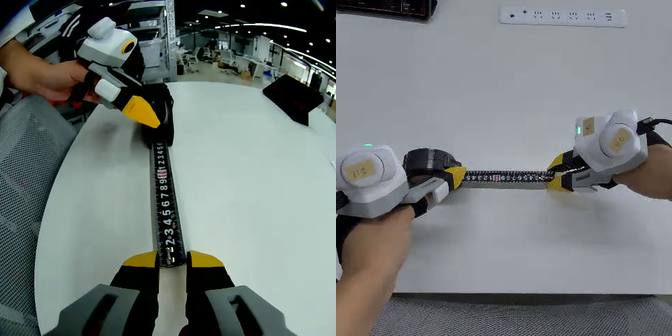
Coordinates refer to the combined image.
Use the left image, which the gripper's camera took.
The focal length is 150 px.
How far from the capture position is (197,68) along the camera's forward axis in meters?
3.49

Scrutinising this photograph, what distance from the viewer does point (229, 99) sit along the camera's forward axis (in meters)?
0.36

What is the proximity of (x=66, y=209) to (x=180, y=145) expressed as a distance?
0.19m

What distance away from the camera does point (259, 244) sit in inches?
4.74

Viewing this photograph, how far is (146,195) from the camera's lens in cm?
17.2

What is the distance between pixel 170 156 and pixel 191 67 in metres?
4.52

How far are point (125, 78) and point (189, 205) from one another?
0.23 metres

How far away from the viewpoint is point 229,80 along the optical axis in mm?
2860

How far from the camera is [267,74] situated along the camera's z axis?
3.11m

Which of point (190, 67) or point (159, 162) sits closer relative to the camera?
point (159, 162)

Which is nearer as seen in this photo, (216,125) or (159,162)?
(159,162)

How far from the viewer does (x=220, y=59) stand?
139.51 inches

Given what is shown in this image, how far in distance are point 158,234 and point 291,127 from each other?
1.293ft

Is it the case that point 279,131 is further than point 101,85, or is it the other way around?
point 279,131

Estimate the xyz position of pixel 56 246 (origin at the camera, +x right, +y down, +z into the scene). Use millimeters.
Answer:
(-140, 93, 126)

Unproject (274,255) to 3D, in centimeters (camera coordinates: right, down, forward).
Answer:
(11.4, 9.3, 10.8)

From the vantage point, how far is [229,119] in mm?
280
